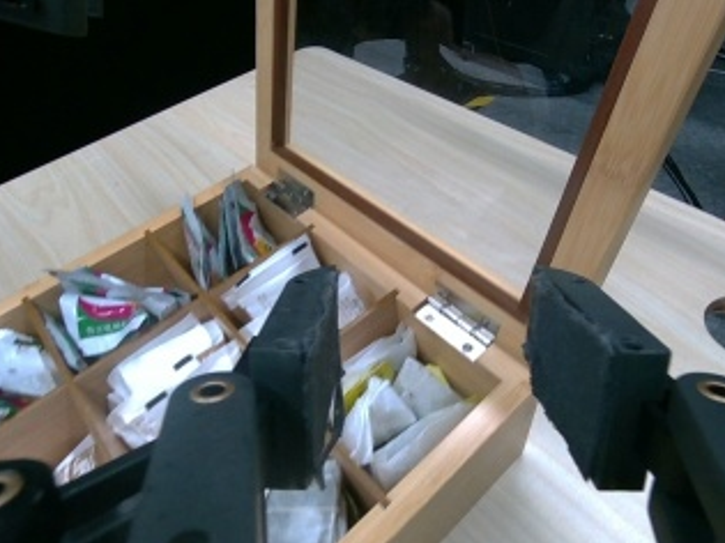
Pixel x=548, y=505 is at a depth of 0.240 m.
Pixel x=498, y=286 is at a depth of 0.219 m.
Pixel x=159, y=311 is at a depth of 0.259 m.
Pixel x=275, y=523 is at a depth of 0.196 m.
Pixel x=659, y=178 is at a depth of 1.323 m.
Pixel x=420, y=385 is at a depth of 0.235 m.
